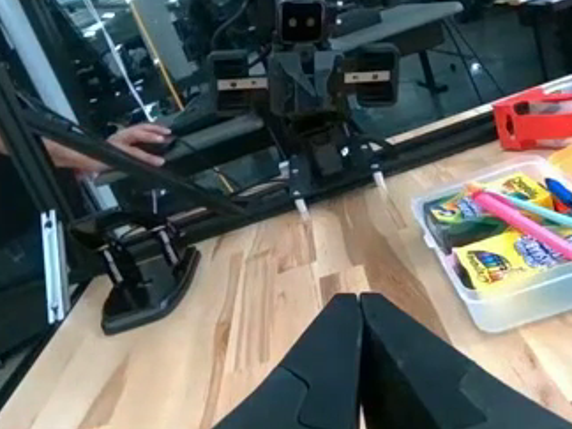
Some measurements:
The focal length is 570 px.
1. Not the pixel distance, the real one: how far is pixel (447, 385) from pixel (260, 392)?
Looks like 2.2 centimetres.
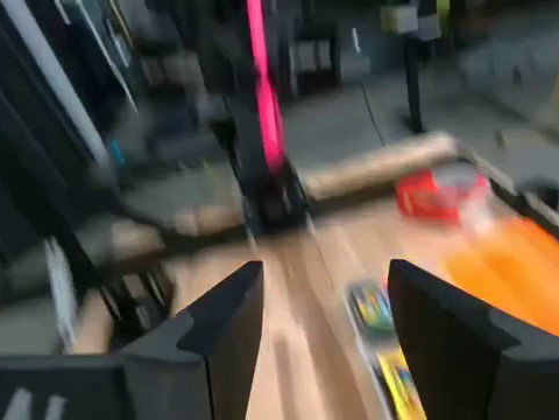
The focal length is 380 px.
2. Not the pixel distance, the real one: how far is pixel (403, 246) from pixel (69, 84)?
Looks like 338.6 centimetres.
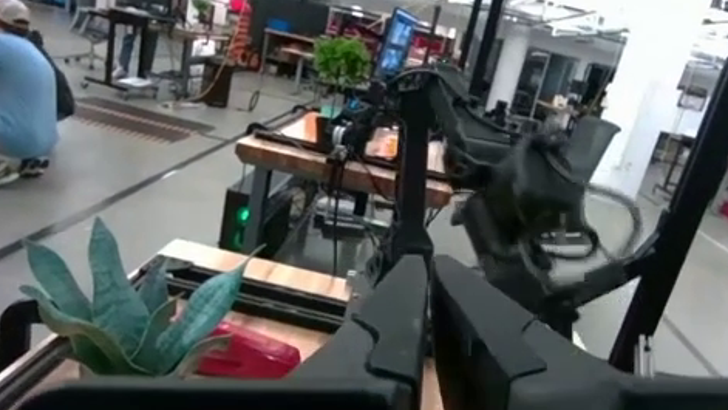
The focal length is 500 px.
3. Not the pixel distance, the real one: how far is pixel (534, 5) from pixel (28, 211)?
Looks like 466.3 centimetres.
